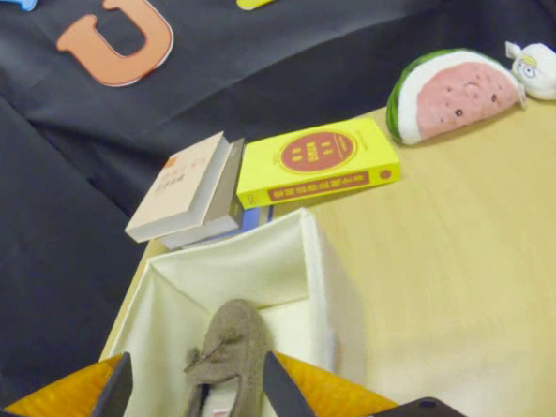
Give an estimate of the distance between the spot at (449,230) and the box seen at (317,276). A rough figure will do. It's about 10 inches.
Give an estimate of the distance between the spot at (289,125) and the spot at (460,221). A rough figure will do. It's about 23 inches.
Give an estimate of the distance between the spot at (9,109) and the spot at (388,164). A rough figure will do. It's about 43 inches.
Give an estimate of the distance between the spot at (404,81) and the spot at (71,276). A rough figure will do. It's about 43 inches.
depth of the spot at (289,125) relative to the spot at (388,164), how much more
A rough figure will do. 14 inches behind.
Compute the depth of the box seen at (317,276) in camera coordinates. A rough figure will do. The box seen at (317,276) sits about 8 inches away.
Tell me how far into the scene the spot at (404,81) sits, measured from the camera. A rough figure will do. It's roughly 18 inches from the lens.
